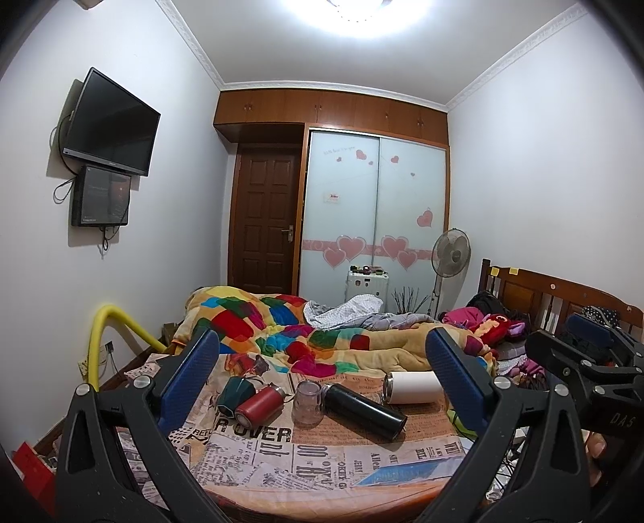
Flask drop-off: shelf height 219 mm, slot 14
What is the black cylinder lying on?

The black cylinder is lying on newspaper spread over the bed.

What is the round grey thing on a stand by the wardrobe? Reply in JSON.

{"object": "fan"}

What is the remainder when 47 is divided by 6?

It's 5

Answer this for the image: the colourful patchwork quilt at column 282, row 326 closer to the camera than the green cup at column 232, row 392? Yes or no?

No

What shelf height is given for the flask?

The shelf height given for the flask is 219 mm.

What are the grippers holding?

Nothing

